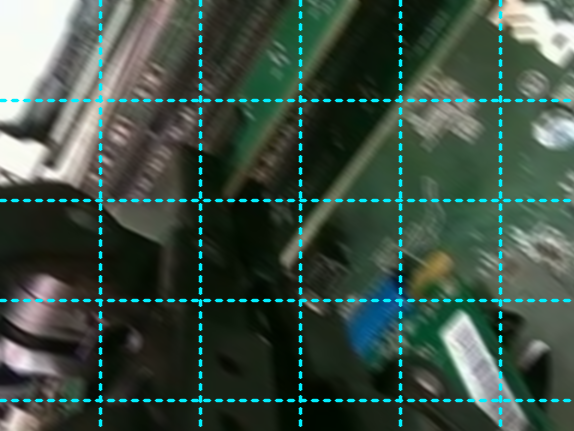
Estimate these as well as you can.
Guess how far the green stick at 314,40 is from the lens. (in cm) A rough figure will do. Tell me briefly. The green stick at 314,40 is at a depth of 15 centimeters.
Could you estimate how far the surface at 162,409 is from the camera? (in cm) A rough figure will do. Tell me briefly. In this image, the depth of the surface at 162,409 is roughly 8 centimeters.
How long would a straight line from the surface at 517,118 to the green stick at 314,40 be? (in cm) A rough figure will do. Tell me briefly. distance from the surface at 517,118 to the green stick at 314,40 is roughly 5 centimeters
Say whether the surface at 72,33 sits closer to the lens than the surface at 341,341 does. No.
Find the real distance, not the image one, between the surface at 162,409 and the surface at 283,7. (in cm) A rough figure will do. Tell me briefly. The real-world distance between the surface at 162,409 and the surface at 283,7 is approximately 10 centimeters.
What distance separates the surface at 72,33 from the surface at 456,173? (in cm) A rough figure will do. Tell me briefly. Measured point to point, the surface at 72,33 and the surface at 456,173 are 9 centimeters apart.
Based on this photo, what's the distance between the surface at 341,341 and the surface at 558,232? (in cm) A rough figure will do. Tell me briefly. Measured point to point, the surface at 341,341 and the surface at 558,232 are 9 centimeters apart.
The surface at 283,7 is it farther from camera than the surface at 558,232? No.
